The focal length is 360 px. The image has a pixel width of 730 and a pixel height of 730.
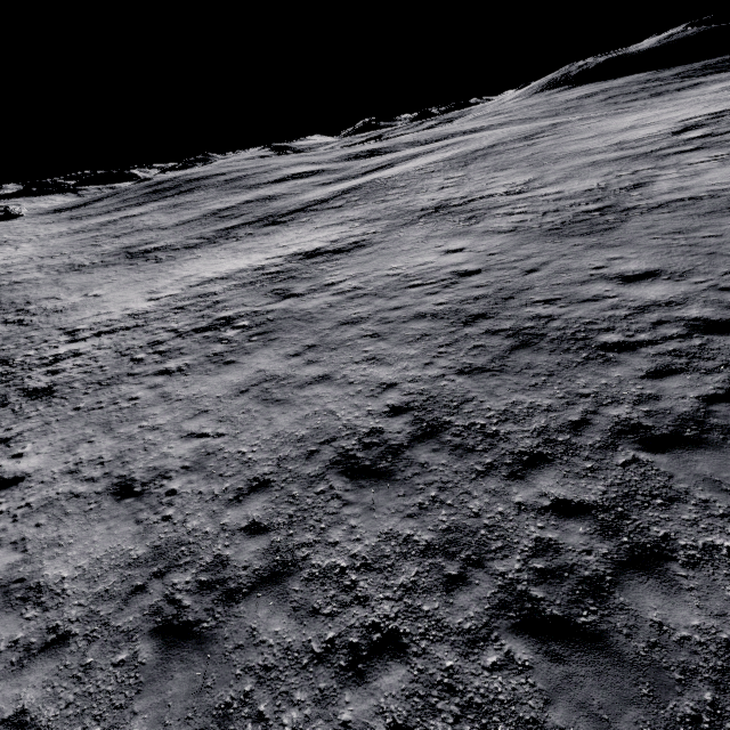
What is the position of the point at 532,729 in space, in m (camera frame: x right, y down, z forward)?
(2.00, 4.36, 4.37)

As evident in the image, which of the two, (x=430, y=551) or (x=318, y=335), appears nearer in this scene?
(x=430, y=551)

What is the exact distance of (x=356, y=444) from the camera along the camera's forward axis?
854 centimetres

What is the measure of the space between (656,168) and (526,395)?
19.0 m

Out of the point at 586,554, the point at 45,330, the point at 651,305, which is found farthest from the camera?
the point at 45,330

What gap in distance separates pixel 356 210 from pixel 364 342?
23159mm

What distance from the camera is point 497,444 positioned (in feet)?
25.0

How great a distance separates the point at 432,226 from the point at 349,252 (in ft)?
17.0

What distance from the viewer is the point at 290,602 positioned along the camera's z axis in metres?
6.07

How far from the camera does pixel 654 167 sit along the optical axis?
1928cm

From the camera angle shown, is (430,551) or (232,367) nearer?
(430,551)

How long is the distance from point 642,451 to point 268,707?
7.41 m

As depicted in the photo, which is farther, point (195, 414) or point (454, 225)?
point (454, 225)

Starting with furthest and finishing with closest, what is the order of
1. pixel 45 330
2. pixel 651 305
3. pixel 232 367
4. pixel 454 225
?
pixel 45 330
pixel 454 225
pixel 232 367
pixel 651 305

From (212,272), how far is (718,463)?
27600 mm

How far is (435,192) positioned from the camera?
2895 centimetres

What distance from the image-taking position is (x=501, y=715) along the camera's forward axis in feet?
14.8

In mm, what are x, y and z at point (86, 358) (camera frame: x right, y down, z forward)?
(-13120, -295, 17172)

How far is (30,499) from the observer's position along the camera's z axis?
9555 mm

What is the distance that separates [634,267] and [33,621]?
57.0ft

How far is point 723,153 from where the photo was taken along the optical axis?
18125 millimetres

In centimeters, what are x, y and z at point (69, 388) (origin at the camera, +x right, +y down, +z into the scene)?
(-1199, 95, 1478)

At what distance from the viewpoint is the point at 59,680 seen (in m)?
5.87
